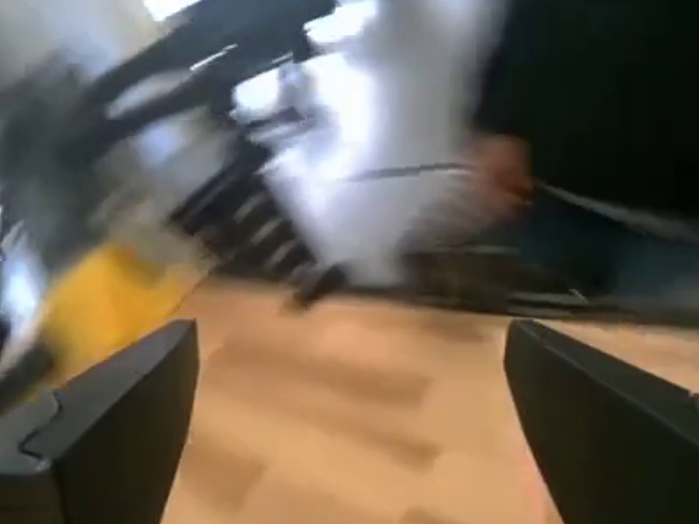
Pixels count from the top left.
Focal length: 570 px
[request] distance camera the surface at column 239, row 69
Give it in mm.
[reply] Approximately 745 millimeters.
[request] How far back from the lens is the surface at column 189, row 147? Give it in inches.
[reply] 31.5 inches.
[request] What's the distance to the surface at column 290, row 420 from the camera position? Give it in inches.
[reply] Maybe 14.8 inches.
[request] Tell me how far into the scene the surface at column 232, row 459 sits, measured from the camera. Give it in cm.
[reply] It's about 37.1 centimeters away.
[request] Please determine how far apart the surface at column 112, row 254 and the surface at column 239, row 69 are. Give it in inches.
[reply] It's about 12.7 inches.
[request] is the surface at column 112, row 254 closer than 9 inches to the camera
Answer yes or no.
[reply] No.
